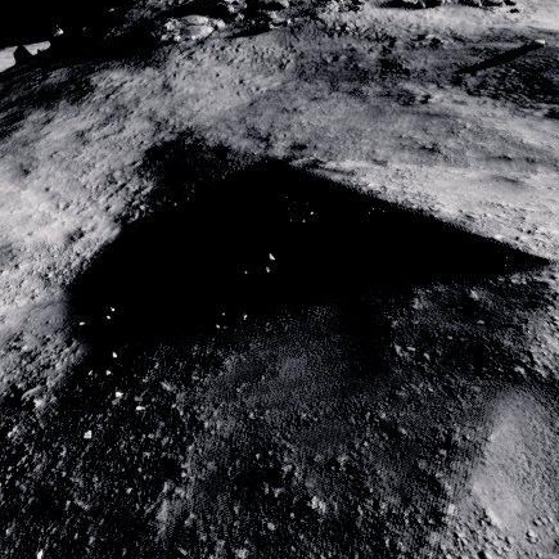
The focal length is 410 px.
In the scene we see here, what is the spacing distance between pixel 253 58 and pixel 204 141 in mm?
8471

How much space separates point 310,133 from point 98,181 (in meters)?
5.15

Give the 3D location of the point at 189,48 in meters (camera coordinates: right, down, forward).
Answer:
(-4.08, -10.27, 19.35)

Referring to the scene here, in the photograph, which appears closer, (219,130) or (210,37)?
(219,130)

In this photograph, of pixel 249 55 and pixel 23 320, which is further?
pixel 249 55

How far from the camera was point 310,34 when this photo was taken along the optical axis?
18983 millimetres

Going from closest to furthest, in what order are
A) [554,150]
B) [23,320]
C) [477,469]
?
[477,469]
[23,320]
[554,150]

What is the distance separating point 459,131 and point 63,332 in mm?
8078

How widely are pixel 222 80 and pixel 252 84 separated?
1.27 metres

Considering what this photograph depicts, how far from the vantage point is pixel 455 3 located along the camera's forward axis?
21.9 metres

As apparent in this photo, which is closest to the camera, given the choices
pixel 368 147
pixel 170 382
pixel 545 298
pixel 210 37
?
pixel 545 298

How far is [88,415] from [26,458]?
0.52 meters

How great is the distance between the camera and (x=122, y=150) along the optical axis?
36.1ft

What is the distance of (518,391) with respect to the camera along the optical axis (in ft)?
7.35

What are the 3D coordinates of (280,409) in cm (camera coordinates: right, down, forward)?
(1, 87, 267)

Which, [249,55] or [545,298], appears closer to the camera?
[545,298]

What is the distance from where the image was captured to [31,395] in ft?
12.3

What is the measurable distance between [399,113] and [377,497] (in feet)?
33.3

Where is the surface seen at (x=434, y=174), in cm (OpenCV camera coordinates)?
(242, -161, 669)

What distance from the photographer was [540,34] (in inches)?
618

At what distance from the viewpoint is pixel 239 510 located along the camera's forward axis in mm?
2038

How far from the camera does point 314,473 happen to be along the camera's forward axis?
2.12 meters

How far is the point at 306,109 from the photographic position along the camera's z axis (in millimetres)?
12006
